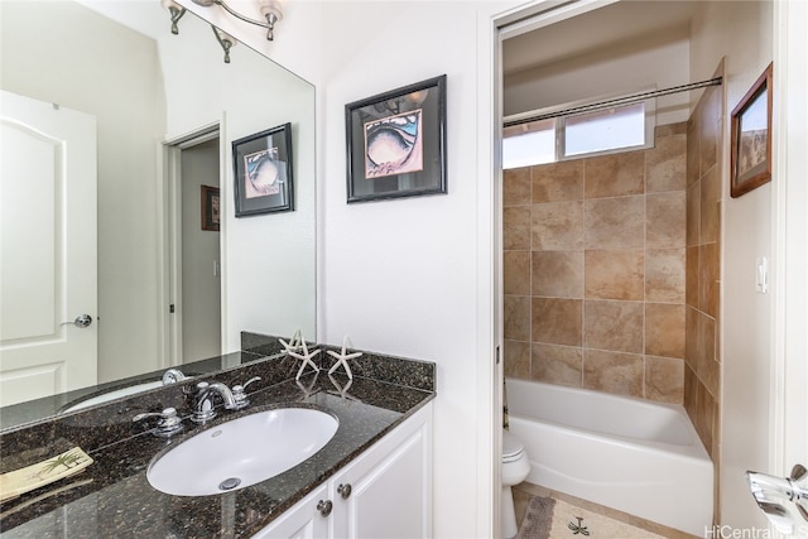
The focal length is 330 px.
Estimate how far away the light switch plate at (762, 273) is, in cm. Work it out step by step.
Endpoints: (761, 257), (761, 293)
Physical span ≈ 10.9 cm
Apparent span = 293 - 257 = 36 px
Distance = focal length * physical span / apparent span = 330 * 10.9 / 36 = 99.9 cm
